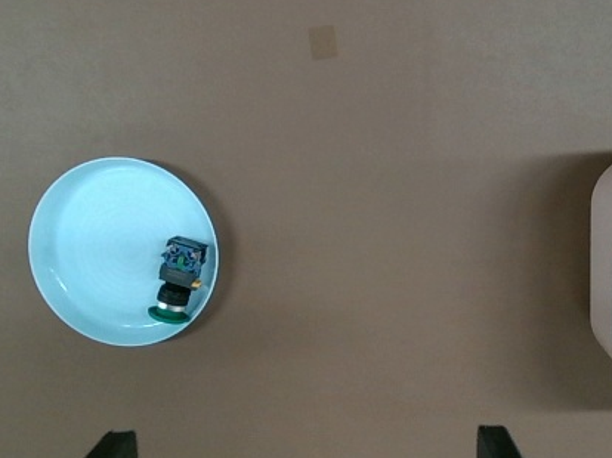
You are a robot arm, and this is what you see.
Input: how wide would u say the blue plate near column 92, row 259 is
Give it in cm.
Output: Best guess: 18.5cm.
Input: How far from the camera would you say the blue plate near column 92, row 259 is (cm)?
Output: It's 56.4cm away.
